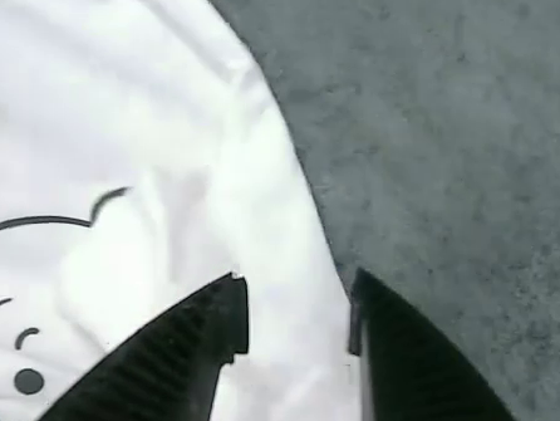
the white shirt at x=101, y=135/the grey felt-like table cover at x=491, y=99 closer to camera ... The white shirt
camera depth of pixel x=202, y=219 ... 21.0cm
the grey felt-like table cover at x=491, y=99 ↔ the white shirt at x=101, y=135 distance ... 15.0cm
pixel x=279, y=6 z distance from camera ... 20.2cm
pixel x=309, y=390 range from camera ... 23.4cm
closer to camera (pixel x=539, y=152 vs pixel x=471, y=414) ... Pixel x=471, y=414
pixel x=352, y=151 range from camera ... 21.9cm
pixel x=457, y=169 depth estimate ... 23.1cm
